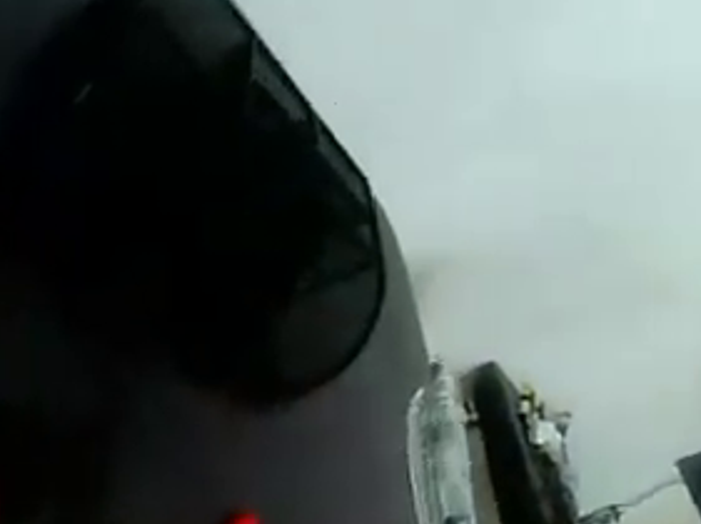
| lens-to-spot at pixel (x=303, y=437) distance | 34.0 cm |
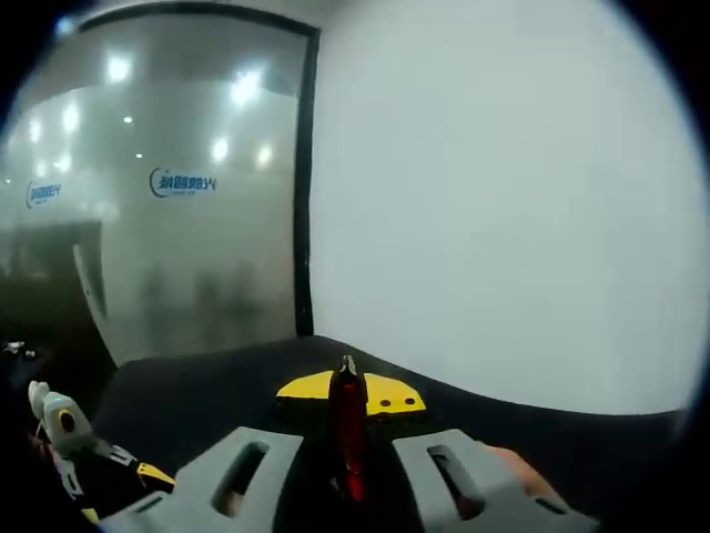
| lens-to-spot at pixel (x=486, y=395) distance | 34.8 cm |
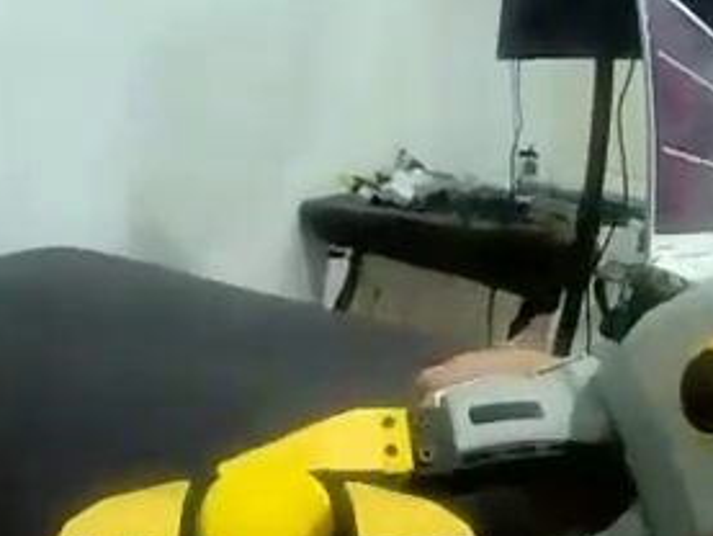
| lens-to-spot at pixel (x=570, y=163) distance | 207.5 cm |
